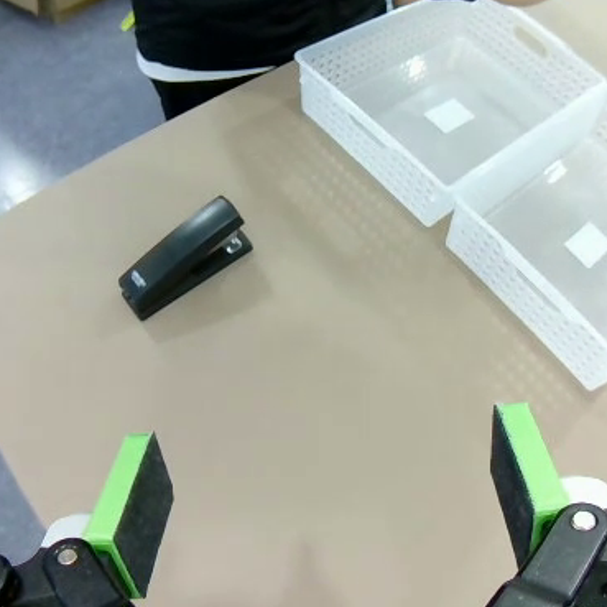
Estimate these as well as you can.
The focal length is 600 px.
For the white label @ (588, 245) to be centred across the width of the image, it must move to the left.
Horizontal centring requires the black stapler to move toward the right.
